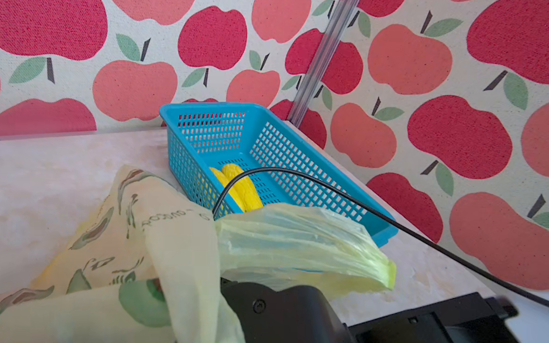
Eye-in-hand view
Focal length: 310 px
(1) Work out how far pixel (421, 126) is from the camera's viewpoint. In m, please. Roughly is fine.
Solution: About 0.80 m.
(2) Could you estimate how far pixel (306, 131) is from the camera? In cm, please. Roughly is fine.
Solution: About 101 cm.
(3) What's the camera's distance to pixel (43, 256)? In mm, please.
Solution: About 335 mm.
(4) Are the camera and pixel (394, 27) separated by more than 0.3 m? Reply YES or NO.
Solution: YES.
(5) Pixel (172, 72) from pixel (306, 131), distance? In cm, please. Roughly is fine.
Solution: About 50 cm.
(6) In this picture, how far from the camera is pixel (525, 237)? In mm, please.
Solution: About 714 mm.
